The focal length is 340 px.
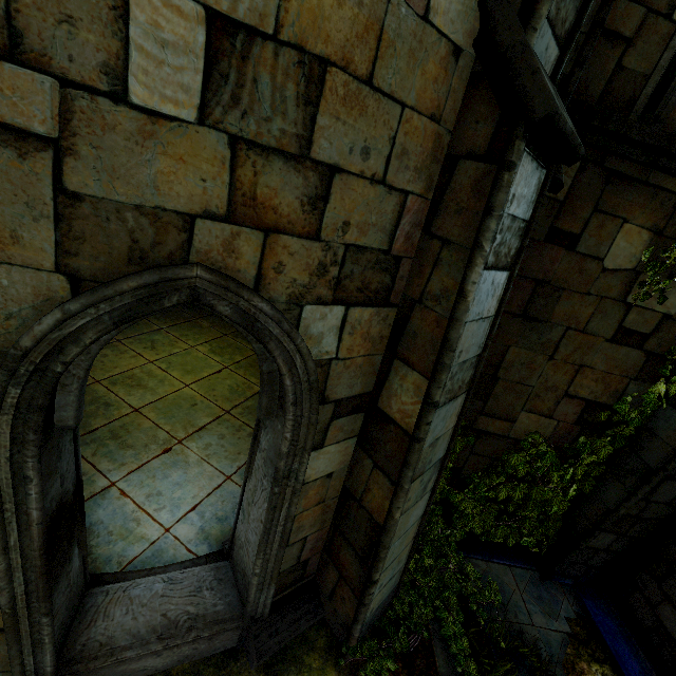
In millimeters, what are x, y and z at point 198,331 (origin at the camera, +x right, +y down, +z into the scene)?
(-3785, -186, 9141)

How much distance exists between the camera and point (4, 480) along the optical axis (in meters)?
2.00

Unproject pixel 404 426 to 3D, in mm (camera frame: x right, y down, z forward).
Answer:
(575, 768, 2943)

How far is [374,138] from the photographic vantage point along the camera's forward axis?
2045 millimetres

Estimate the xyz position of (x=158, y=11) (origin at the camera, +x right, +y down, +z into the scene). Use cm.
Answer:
(-74, -136, 140)

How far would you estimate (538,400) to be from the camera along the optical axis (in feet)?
15.4

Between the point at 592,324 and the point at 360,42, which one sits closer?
the point at 360,42

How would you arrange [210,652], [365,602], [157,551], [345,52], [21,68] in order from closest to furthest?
[21,68] → [345,52] → [365,602] → [210,652] → [157,551]

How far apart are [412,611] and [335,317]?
13.9 feet

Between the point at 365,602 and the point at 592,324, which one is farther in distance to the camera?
the point at 592,324

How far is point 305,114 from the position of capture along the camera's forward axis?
5.83 ft

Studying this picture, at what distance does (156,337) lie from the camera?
834 centimetres

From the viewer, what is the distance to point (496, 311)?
9.80 feet

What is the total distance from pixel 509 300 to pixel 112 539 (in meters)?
5.77

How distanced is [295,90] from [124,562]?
16.9 ft

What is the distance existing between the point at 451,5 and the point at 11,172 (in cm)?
246

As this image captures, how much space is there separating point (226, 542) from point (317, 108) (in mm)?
4922

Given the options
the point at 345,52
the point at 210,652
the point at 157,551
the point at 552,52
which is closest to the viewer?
the point at 345,52

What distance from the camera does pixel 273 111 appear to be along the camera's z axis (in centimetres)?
171

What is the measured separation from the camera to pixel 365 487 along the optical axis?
3367 millimetres

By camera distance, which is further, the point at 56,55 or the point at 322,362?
the point at 322,362

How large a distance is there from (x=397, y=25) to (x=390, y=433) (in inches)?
112

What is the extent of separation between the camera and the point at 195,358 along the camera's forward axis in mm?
8016
